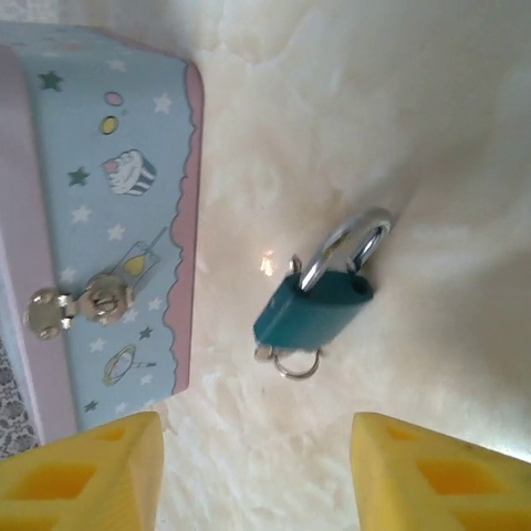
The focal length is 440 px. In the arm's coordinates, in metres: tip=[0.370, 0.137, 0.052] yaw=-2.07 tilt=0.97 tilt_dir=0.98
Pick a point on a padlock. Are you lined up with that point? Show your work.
Padlock: at (316, 299)
Going straight down, the gripper lands at: (388, 367)
Offset right in the picture ~ -0.012 m
Offset up in the picture ~ 0.020 m
Picture right, in the arm's axes = (cos(yaw), sin(yaw)) = (cos(-2.07), sin(-2.07)) = (-0.479, -0.878)
Picture up, in the arm's axes = (-sin(yaw), cos(yaw)) = (0.878, -0.479)
Move = offset right * picture right + offset up * picture up = -0.012 * (-0.479, -0.878) + 0.020 * (0.878, -0.479) = (0.023, 0.001) m
Goal = tip + move = (0.370, 0.137) + (0.023, 0.001) = (0.393, 0.138) m
Length of the move = sqrt(0.023**2 + 0.001**2) = 0.023 m
Lined up (within 0.02 m)? 0.023 >= 0.02, so no
